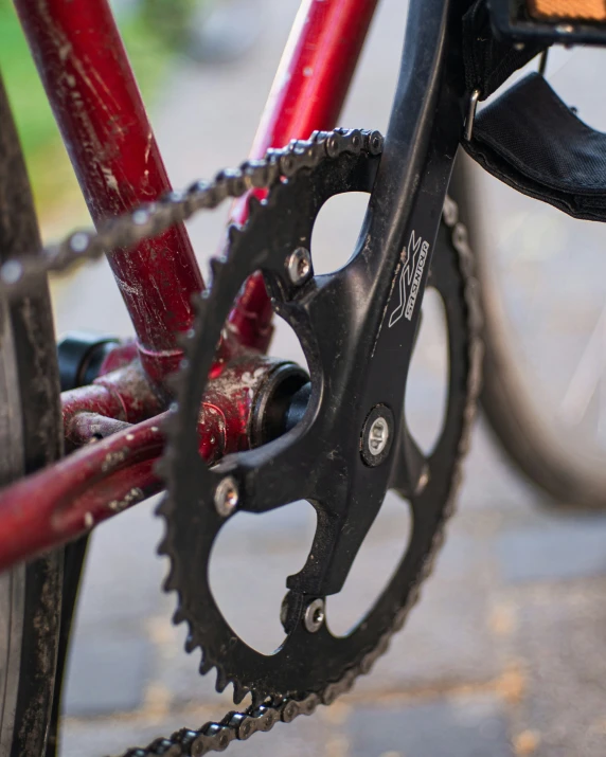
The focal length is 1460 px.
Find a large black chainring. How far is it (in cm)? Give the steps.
Location: (201, 481)
Endpoints: (273, 697), (333, 159)
Size in the image = sqrt((333 - 273)^2 + (697 - 159)^2) = 541 px
Real size ≈ 18.7 cm
Depth = focal length * real size / size in the image = 1460 * 18.7 / 541 = 50.5 cm
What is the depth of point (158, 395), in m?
0.560
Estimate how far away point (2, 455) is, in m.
0.470
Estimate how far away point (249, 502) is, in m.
0.492
